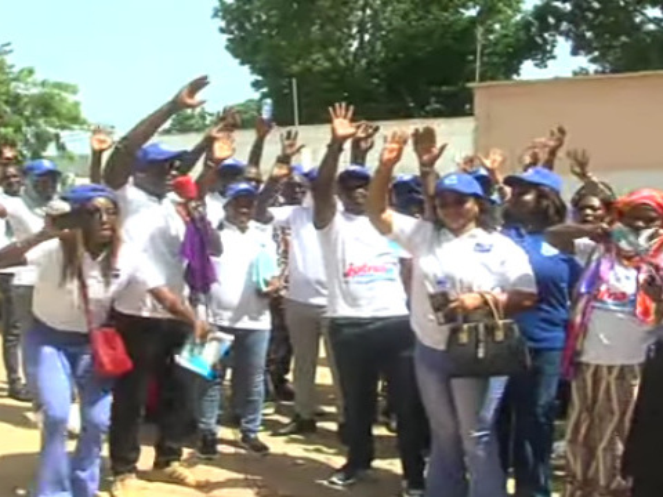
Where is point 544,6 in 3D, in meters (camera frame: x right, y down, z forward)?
(6.81, -7.73, 40.47)

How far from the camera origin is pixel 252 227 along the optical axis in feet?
26.7

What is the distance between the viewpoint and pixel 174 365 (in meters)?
6.89

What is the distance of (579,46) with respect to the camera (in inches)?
1588

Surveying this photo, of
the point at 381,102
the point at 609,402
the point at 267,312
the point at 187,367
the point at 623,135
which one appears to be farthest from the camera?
the point at 381,102

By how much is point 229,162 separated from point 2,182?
1702 millimetres

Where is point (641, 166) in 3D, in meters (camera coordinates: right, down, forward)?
(4.49, -1.19, 18.40)

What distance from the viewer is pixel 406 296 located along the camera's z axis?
7272 millimetres

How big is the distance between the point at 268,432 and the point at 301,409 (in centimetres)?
28

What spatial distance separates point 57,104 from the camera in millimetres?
43630

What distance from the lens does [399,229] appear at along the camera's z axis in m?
6.05

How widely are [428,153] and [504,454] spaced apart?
62.6 inches

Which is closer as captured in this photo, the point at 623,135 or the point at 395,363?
the point at 395,363

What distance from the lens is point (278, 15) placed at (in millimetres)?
42387

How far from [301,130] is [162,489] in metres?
16.2

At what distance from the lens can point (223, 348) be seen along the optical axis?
22.7ft

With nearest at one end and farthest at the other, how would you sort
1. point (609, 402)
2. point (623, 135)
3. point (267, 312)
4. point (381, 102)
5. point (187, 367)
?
point (609, 402), point (187, 367), point (267, 312), point (623, 135), point (381, 102)

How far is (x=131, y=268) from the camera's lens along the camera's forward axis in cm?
641

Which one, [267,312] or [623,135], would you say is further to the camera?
[623,135]

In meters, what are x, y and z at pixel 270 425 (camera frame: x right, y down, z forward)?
(-0.43, 1.24, 8.86)

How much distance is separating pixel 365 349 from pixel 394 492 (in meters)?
0.83

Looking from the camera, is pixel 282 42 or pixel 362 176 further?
pixel 282 42

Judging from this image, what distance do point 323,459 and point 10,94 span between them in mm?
35608
